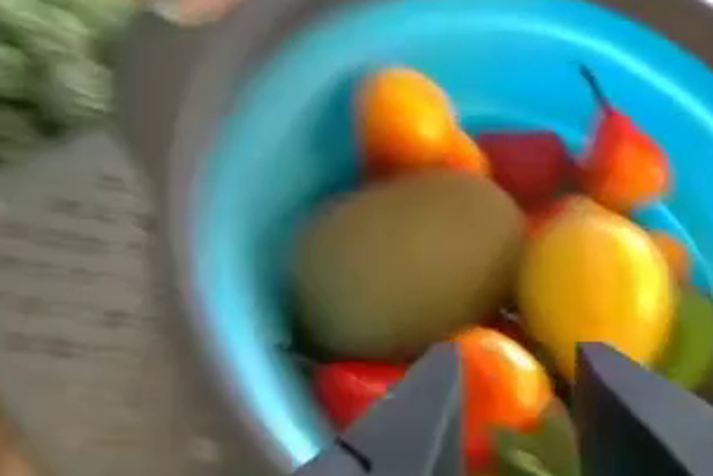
the orange fruit at pixel [408, 121] how wide
1.1in or so.
Report the depth value at the orange fruit at pixel [408, 121].
8.7in, roughly.
